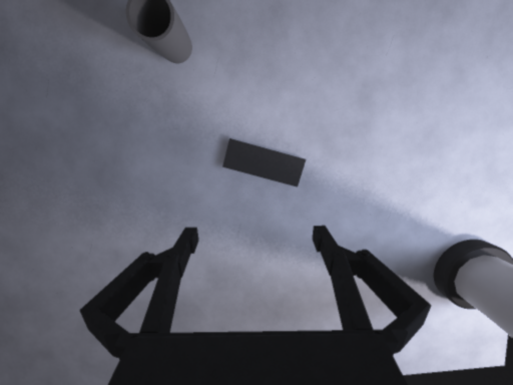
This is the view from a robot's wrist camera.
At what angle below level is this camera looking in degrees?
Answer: 78
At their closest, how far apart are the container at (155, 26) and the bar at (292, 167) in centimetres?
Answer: 9.5
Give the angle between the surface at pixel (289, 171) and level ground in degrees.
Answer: 0
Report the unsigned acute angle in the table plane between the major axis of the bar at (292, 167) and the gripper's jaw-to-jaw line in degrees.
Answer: 16
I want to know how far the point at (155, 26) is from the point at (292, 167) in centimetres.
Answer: 20.1
